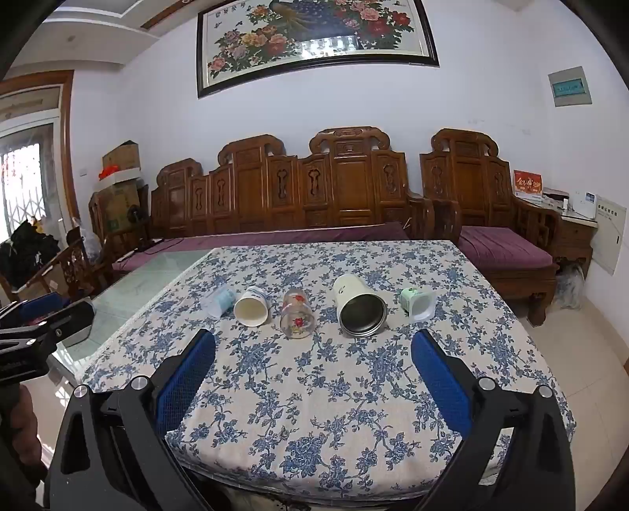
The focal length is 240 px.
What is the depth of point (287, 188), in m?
1.559
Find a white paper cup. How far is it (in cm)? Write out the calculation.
Pixel: (252, 306)
Edges: (240, 297), (266, 318)
Size in pixels = sqrt((266 - 240)^2 + (318 - 297)^2) = 33 px
Actual size ≈ 7.1 cm
Depth = focal length * actual size / size in pixels = 240 * 7.1 / 33 = 51.6 cm
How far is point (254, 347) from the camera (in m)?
0.437
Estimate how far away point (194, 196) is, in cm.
172.4
